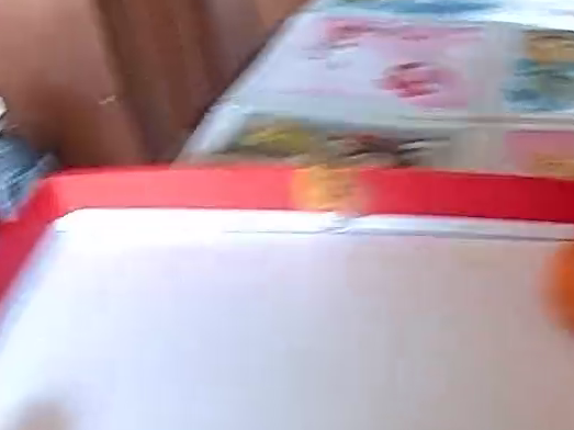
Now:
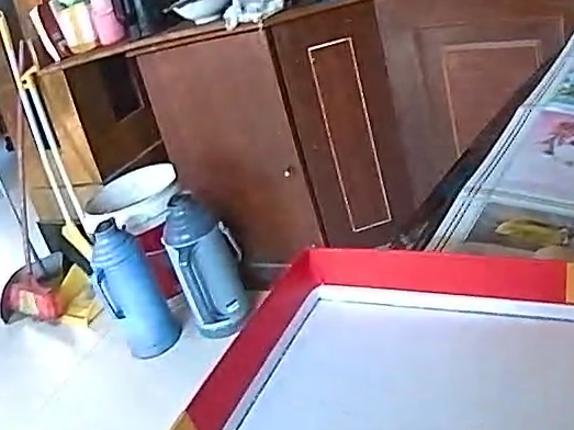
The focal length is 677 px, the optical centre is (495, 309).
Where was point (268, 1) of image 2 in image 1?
out of view
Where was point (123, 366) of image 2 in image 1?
out of view
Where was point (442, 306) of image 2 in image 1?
[181, 222]
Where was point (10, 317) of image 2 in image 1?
out of view
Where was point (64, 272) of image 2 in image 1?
out of view
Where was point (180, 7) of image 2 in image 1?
out of view
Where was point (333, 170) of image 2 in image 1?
[152, 93]
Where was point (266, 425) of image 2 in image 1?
[6, 364]
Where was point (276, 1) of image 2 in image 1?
out of view
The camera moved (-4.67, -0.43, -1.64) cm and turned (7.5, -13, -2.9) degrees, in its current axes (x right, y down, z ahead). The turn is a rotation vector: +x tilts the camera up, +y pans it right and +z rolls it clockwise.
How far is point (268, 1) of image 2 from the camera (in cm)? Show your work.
Same point in image 1: out of view, so can't triangulate
Estimated depth ≈ 131.1 cm
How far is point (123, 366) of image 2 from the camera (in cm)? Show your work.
Same point in image 1: out of view, so can't triangulate
Estimated depth ≈ 159.2 cm
